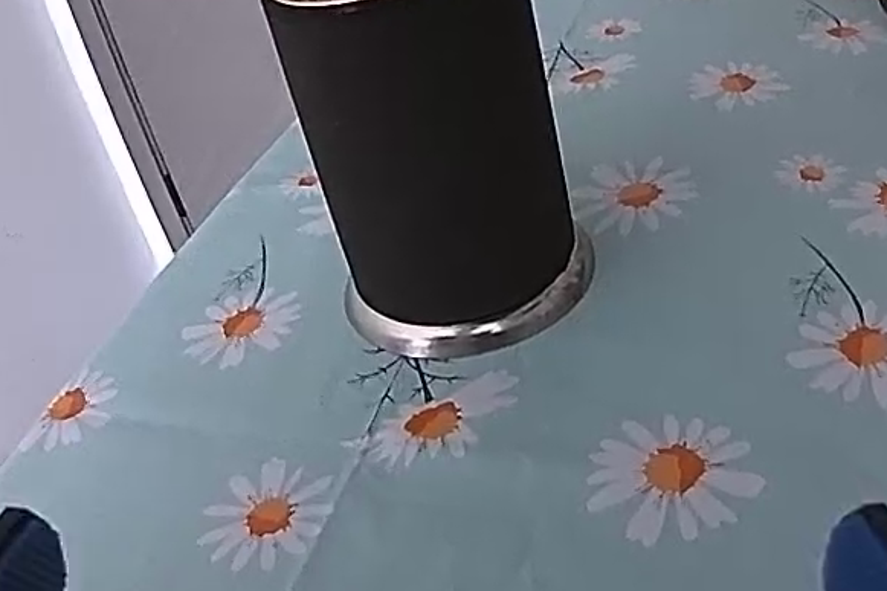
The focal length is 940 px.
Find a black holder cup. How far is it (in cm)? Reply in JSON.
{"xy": [417, 90], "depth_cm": 34.6}
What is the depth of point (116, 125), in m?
1.834
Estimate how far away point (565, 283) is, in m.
0.418
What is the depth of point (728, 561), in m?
0.288
